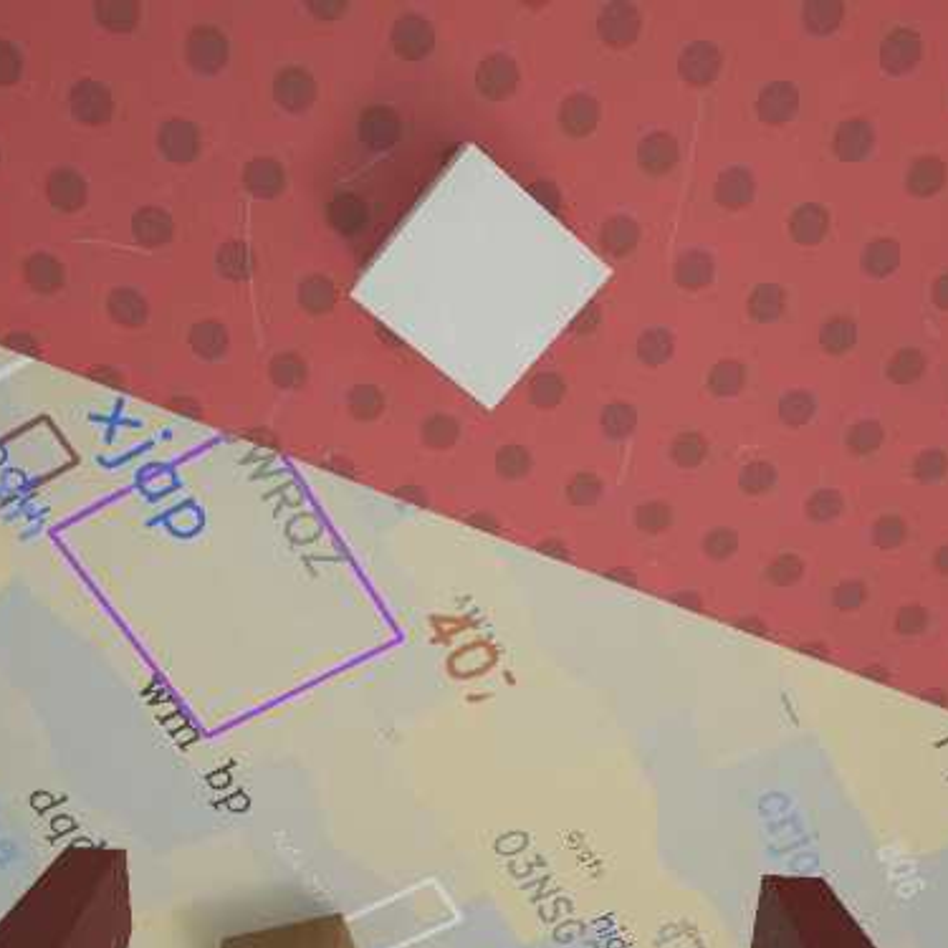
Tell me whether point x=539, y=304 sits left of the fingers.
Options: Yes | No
No

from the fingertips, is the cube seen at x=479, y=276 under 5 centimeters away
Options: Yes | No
No

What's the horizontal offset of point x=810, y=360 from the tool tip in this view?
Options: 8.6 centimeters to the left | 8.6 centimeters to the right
8.6 centimeters to the right

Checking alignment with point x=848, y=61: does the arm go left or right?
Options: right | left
right

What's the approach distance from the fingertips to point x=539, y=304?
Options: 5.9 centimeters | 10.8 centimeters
10.8 centimeters

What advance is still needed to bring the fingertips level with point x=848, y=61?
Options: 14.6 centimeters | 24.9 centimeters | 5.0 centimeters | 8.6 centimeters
14.6 centimeters

